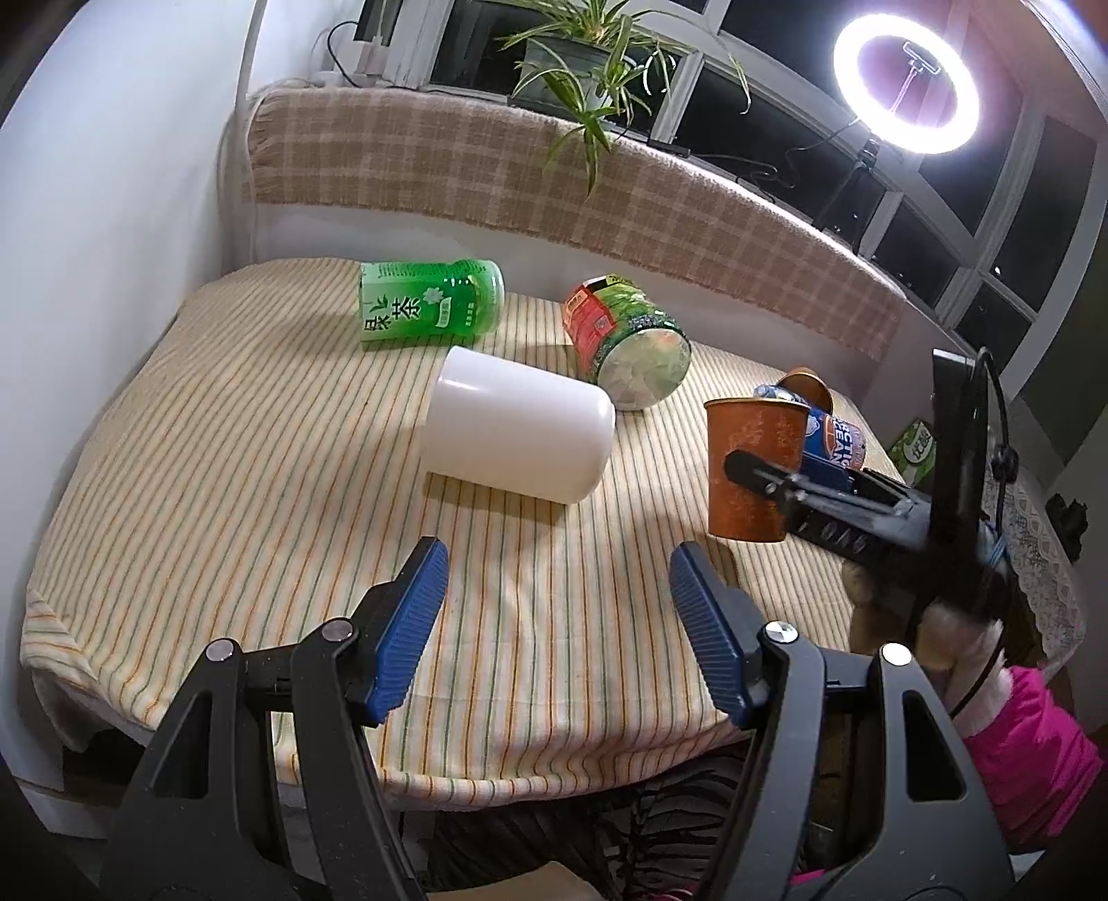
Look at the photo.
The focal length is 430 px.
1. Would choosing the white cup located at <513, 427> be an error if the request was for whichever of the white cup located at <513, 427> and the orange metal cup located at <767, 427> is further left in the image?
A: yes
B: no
B: no
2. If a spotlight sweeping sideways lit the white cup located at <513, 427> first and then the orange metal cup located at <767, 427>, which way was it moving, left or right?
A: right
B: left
A: right
